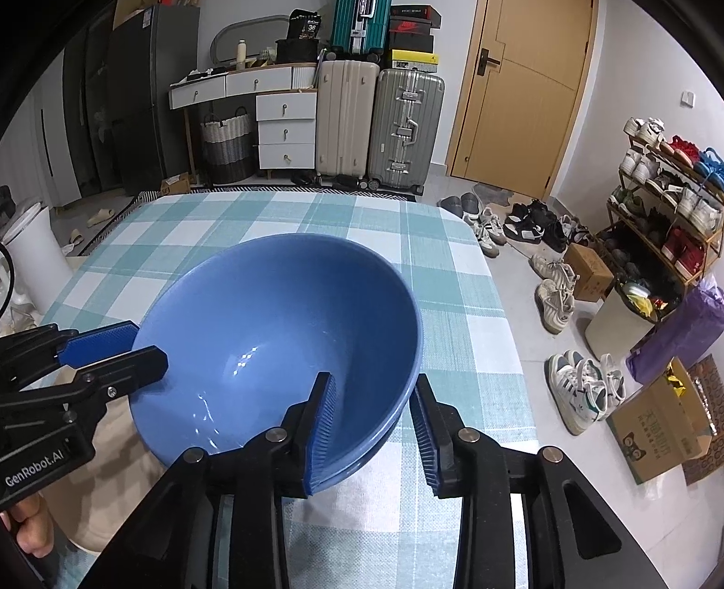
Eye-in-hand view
Q1. From the camera's point of view, is the surface at column 511, row 363 more than 68 centimetres away?
A1. no

Q2. which is nearer, the surface at column 583, row 232 or the surface at column 170, row 408
A2. Of the surface at column 583, row 232 and the surface at column 170, row 408, the one in front from the camera's view is the surface at column 170, row 408.

Q3. From the camera's point of view, how much farther is the surface at column 347, row 191 than the surface at column 253, row 474?
A3. Subtracting the depth of the surface at column 253, row 474 from that of the surface at column 347, row 191 gives 166.3 centimetres.

Q4. Depth reading at the surface at column 606, row 311?
A4. The surface at column 606, row 311 has a depth from the camera of 87.2 centimetres.

Q5. How far away does the surface at column 396, row 259 sit from the point where this was shot?
A5. The range from the camera to the surface at column 396, row 259 is 41.2 centimetres.

Q6. How distant is the surface at column 583, row 232 from the surface at column 347, row 191?
A6. The direct distance between the surface at column 347, row 191 and the surface at column 583, row 232 works out to 167.2 centimetres.

Q7. Based on this photo, what's the distance between the surface at column 170, row 408 and the surface at column 606, row 311?
A7. The distance from the surface at column 170, row 408 to the surface at column 606, row 311 is 137.8 centimetres.

